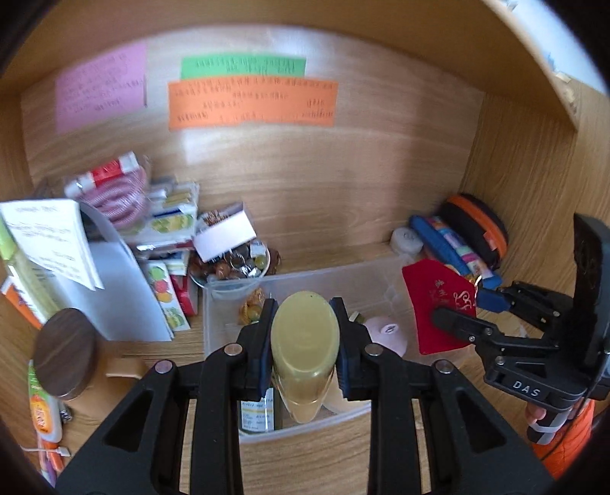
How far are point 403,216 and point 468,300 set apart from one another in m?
0.315

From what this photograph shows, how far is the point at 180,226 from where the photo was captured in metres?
0.205

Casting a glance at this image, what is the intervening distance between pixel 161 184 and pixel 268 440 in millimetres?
302

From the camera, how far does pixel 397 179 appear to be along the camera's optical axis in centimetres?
37.1

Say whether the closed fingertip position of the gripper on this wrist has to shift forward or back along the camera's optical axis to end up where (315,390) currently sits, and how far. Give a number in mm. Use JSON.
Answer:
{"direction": "back", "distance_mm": 52}

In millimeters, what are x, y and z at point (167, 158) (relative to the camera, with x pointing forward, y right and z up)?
(242, -172, 110)

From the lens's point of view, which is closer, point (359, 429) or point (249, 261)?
point (359, 429)

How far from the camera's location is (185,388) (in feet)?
0.202

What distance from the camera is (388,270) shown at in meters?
0.299

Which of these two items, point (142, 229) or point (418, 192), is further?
point (418, 192)

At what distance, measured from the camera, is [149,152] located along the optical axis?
228 mm

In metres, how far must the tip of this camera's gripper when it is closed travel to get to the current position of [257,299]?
0.137

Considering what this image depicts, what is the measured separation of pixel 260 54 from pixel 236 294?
280mm

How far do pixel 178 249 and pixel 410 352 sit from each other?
29.9 centimetres

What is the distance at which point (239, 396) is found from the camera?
0.064 m

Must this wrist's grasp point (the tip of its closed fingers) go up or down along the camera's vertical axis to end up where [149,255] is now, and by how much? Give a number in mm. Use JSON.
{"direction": "up", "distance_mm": 26}

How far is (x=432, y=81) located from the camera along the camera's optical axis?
0.265 metres

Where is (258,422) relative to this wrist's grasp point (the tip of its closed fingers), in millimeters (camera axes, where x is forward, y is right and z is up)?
(22, -38, -112)

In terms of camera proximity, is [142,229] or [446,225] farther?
[446,225]

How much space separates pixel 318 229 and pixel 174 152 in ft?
0.821

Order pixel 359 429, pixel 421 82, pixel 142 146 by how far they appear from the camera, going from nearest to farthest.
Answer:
pixel 359 429
pixel 142 146
pixel 421 82

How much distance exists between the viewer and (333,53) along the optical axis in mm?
216

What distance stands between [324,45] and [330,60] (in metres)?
0.022

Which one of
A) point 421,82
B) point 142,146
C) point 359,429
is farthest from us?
point 421,82

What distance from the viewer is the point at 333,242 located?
411 mm

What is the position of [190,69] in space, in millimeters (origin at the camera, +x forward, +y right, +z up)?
(183, -129, 200)

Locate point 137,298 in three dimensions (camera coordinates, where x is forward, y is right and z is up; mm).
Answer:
(199, -179, -56)
